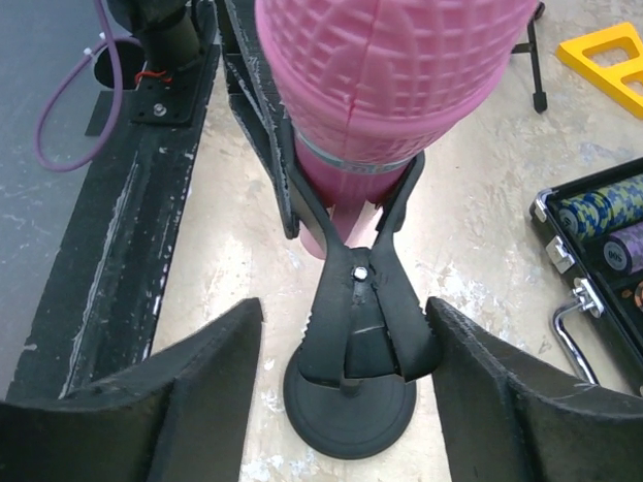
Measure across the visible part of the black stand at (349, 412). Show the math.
Physical span ≈ 10.1 cm
Edges: (284, 396), (406, 427)
Span in the image = √((406 - 284)² + (427 - 396)²) = 126 px
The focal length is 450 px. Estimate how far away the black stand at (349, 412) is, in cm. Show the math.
Distance from the camera = focal length × physical span / span in the image = 450 × 10.1 / 126 = 36.1 cm
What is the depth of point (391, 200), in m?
0.17
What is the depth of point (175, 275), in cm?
42.6
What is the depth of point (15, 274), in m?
0.42
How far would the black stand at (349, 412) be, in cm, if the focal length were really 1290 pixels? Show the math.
Distance from the camera = focal length × physical span / span in the image = 1290 × 10.1 / 126 = 103.4 cm
